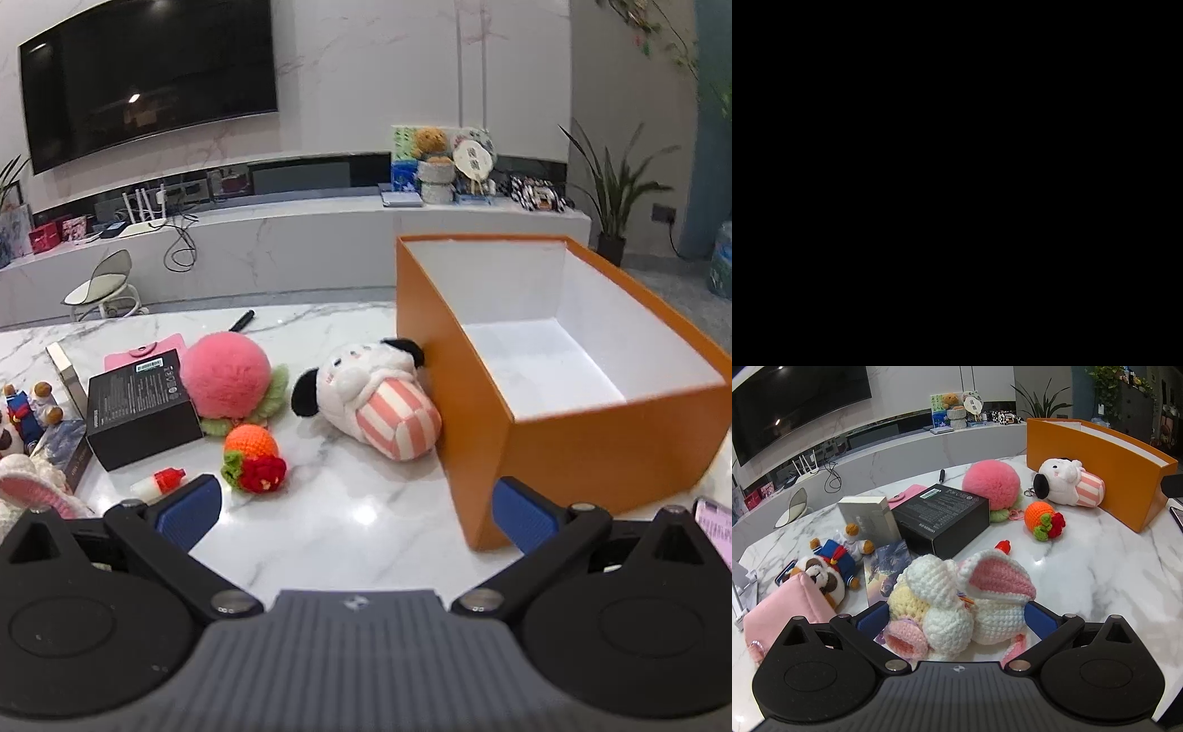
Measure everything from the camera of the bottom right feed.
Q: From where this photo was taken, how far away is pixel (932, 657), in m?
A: 0.118 m
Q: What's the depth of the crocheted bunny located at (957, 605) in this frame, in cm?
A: 12.1 cm
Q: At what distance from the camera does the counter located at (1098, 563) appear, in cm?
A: 21.4 cm
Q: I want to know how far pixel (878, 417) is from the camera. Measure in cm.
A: 122.2 cm
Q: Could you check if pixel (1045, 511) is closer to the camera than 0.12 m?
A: no
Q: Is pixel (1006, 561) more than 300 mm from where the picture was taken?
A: no
